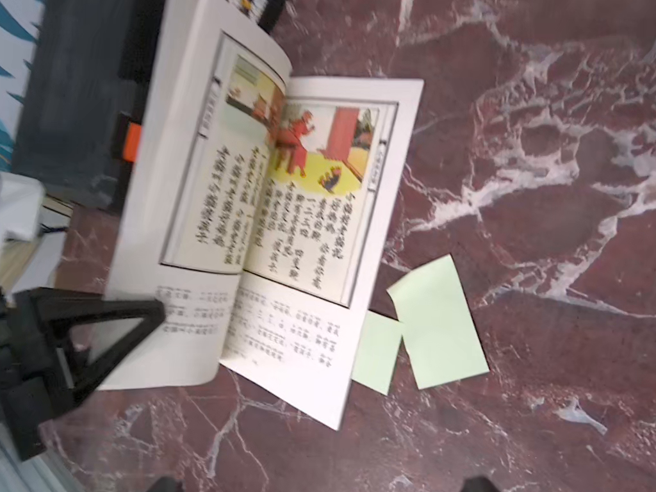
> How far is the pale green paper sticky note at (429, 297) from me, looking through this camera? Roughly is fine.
roughly 31 centimeters
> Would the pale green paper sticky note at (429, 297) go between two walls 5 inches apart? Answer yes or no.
yes
